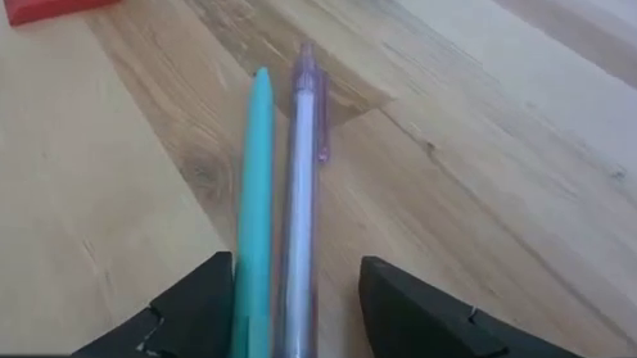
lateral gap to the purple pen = 2 mm to the left
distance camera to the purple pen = 90 mm
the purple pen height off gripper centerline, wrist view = 3 mm down
